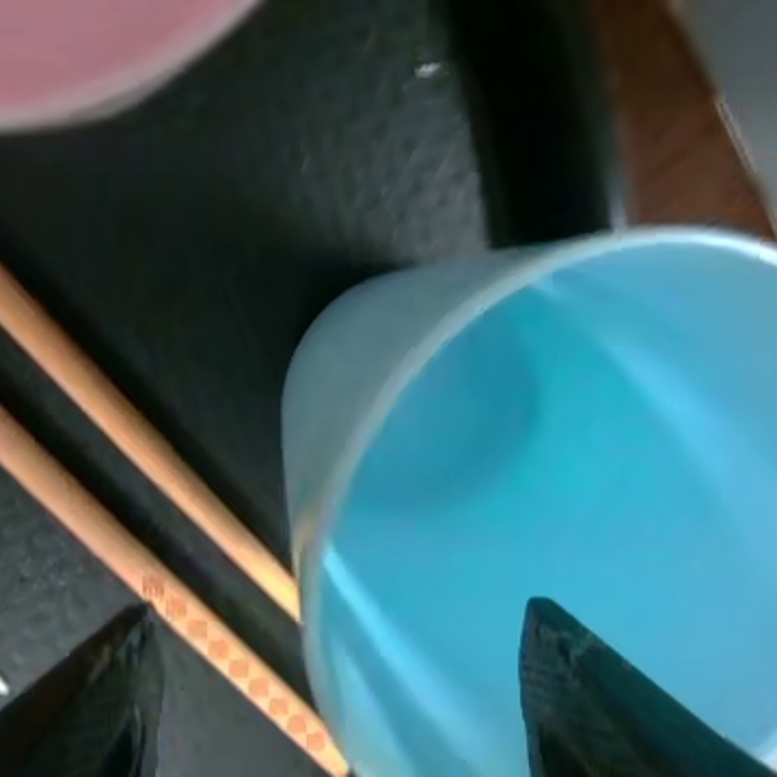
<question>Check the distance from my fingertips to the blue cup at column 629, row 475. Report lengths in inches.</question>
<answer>2.6 in.</answer>
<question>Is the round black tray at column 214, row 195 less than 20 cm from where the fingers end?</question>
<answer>Yes.</answer>
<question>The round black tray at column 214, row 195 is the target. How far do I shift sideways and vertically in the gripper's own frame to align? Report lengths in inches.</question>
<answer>1.0 in to the left, 1.8 in up.</answer>
